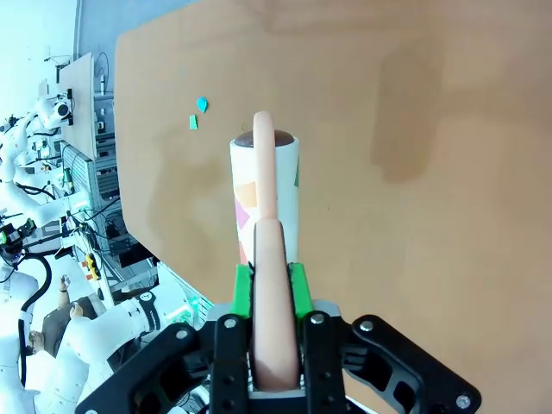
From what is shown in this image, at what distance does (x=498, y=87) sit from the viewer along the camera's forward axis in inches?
8.41

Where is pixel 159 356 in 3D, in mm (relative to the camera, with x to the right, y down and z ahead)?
(-41, 51, 98)

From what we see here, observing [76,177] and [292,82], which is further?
[76,177]

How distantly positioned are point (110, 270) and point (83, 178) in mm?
712

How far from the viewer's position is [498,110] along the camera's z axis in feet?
0.725

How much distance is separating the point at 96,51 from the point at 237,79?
422.7 centimetres

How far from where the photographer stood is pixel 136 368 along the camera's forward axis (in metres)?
0.091

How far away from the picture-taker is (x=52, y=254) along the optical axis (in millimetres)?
3349

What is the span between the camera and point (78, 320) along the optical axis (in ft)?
2.361

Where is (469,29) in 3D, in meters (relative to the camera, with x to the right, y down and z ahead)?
(0.179, -0.169, 0.213)

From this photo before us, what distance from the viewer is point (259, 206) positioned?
0.173m

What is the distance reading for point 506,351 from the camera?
25.9cm

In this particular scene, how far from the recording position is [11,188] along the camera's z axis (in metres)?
1.279

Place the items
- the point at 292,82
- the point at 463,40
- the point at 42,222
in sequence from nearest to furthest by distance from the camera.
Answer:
the point at 463,40 → the point at 292,82 → the point at 42,222

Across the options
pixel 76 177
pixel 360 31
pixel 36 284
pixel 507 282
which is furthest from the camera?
pixel 76 177

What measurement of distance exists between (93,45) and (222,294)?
442.2 cm

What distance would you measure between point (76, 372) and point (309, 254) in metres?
0.726

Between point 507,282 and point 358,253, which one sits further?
point 358,253

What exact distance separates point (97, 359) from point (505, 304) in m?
0.860

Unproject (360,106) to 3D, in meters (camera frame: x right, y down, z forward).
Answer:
(0.090, -0.114, 0.315)

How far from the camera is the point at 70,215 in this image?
5.174 feet

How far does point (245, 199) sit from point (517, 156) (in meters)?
0.243

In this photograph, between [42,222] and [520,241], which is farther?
[42,222]
